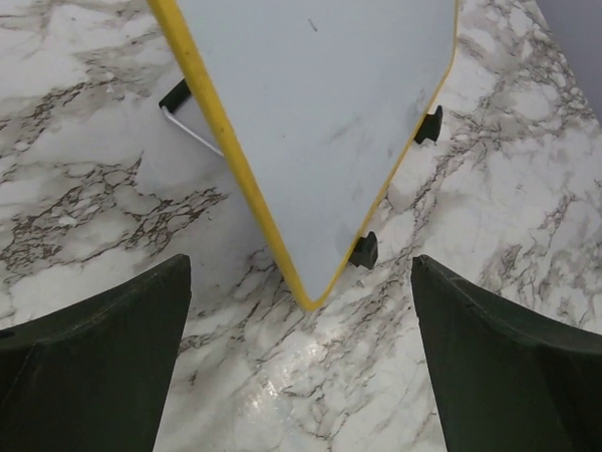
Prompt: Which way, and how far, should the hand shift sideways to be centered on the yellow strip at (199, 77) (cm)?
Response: 2.9 cm left

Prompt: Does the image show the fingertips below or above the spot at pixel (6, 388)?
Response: Above

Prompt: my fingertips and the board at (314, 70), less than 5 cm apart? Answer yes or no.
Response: No

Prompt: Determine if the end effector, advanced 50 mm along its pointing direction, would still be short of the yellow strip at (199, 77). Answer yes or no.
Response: No

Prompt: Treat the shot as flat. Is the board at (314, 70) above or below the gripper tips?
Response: Above

